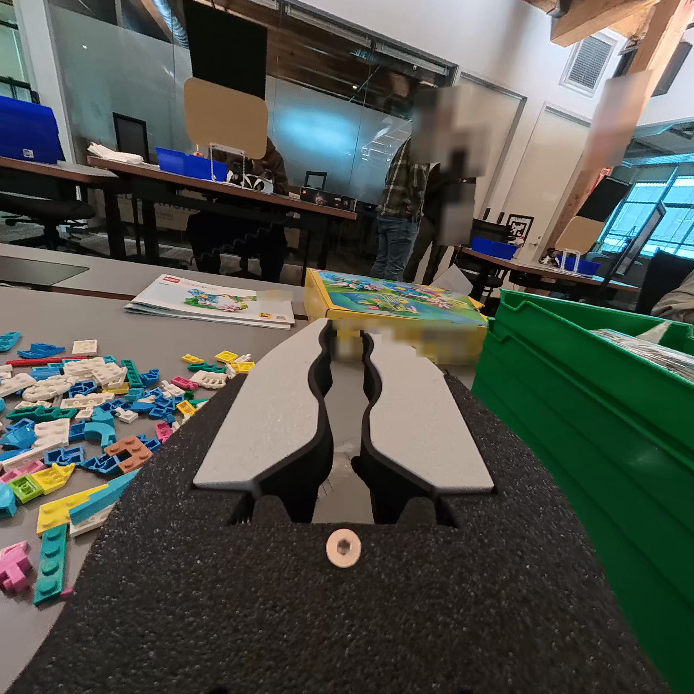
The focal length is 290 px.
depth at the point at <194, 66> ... 45.8 inches
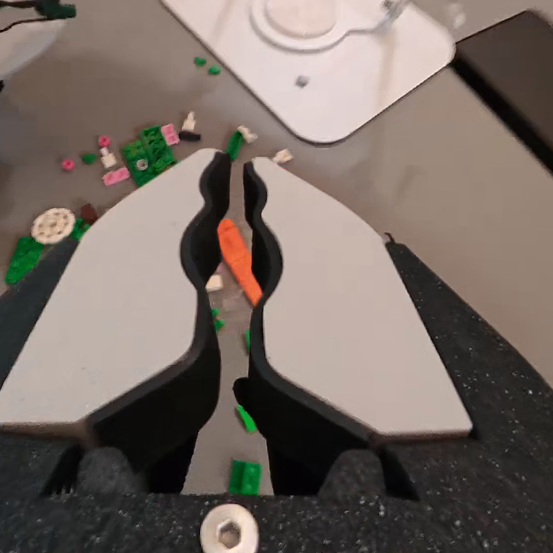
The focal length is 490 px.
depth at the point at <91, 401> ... 2.7 inches
